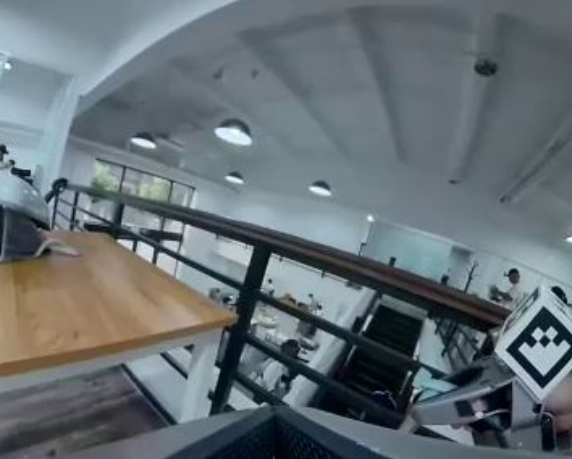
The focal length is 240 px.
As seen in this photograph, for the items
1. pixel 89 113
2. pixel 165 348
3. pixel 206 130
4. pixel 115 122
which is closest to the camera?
pixel 165 348

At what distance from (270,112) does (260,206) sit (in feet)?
9.581

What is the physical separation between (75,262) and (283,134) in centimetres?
570.5

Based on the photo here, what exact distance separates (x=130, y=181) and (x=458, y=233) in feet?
26.579

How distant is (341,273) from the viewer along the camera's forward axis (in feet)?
2.316

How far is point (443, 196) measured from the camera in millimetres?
5289

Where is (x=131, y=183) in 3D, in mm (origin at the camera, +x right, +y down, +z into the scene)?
(-3945, -1335, 5784)

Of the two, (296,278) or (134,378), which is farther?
(296,278)

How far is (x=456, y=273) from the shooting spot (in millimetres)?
5343

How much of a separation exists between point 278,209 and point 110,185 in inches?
174.25

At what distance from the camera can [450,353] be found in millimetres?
2552

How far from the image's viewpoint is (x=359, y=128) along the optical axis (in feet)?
15.668

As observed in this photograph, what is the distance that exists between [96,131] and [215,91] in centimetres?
281.8

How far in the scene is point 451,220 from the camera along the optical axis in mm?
5210

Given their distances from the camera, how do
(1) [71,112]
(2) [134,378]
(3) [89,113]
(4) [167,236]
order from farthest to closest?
(4) [167,236]
(3) [89,113]
(1) [71,112]
(2) [134,378]

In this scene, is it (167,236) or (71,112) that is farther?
(167,236)

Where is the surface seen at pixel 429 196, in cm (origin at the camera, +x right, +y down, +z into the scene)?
(333.9, -87.9, 542.9)

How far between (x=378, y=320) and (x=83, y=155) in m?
7.983

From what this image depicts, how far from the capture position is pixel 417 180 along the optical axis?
5534 millimetres

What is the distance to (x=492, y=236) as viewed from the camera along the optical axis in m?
4.801

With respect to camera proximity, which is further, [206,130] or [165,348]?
[206,130]

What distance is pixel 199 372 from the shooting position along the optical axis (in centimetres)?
56.4

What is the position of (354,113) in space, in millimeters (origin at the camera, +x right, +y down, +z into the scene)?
(1242, -2142, 4382)
